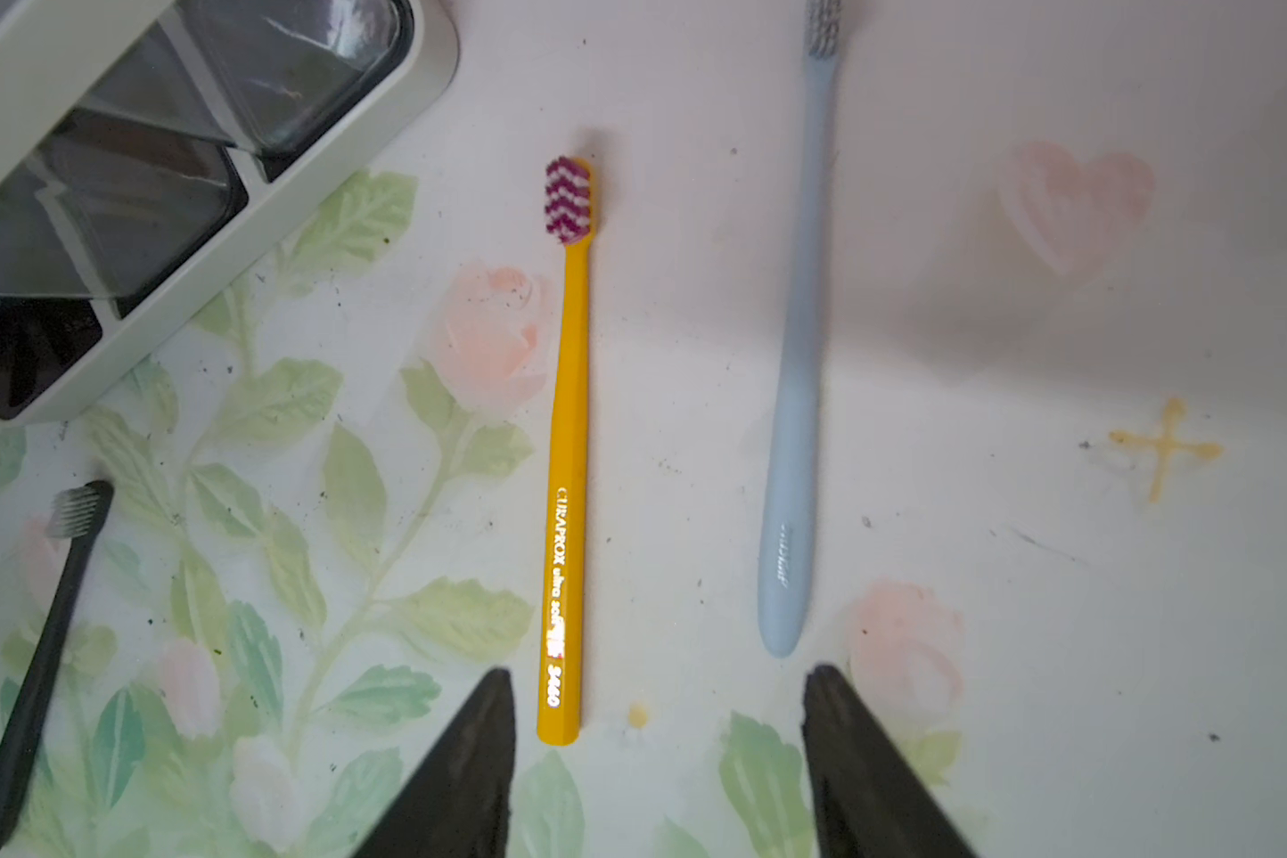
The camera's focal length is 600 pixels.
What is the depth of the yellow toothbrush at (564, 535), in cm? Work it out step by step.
Physical size ≈ 17.6 cm
Edges: (561, 745), (571, 158)
Size in the image = √((571 - 561)² + (745 - 158)²) = 587 px
Distance = focal length · physical size / size in the image = 600 · 17.6 / 587 = 18.0 cm
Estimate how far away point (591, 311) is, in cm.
19.6
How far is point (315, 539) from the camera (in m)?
0.225
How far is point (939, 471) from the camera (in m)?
0.177
